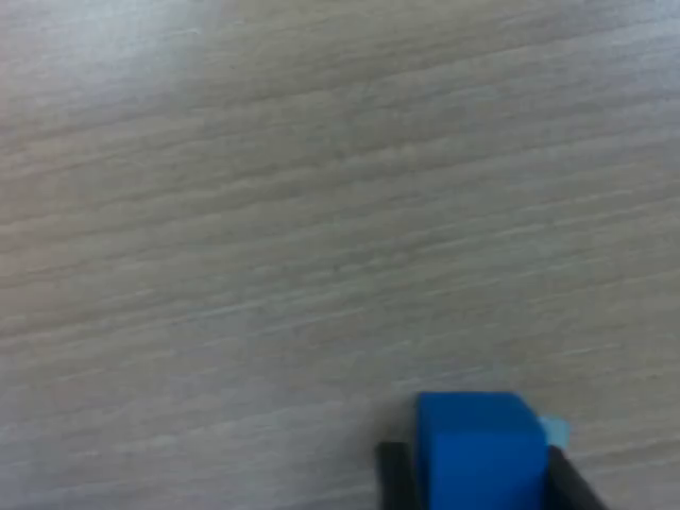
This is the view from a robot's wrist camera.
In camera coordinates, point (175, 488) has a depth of 17.1 cm.
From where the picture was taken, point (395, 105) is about 15.6 cm away.
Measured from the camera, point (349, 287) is 16.3 cm away.
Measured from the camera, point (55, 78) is 15.3 cm away.
